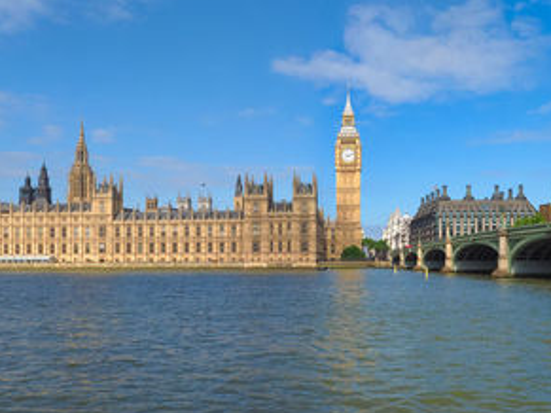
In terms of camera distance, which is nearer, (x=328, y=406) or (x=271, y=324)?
(x=328, y=406)

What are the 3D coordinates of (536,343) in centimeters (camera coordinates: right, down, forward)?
(853, 448, 2243)

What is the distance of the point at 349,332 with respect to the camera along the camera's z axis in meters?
27.0

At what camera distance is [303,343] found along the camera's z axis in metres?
23.8

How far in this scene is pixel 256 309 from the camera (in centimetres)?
3895

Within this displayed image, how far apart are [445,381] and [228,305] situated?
2649 centimetres

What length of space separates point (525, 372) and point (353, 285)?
52.9 m

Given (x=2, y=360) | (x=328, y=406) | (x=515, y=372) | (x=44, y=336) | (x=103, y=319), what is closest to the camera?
(x=328, y=406)

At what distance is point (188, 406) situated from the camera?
14.5m

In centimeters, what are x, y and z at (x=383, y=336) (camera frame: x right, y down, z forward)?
(396, 474, 2550)

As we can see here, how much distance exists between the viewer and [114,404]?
587 inches

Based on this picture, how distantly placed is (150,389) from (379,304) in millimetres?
27474

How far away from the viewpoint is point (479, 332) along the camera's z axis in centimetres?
2573

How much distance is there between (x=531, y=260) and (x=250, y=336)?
195 ft

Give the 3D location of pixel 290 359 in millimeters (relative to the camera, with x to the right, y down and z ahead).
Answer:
(470, 4450, 20560)

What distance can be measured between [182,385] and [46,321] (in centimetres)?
1865

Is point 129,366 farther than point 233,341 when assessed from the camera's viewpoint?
No

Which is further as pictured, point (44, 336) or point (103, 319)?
point (103, 319)

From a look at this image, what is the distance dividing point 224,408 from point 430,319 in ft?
62.1

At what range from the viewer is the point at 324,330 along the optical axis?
27.8 metres

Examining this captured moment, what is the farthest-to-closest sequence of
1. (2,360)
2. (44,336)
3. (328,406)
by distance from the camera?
(44,336), (2,360), (328,406)

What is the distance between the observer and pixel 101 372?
61.9 feet

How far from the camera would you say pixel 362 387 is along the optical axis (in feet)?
53.0
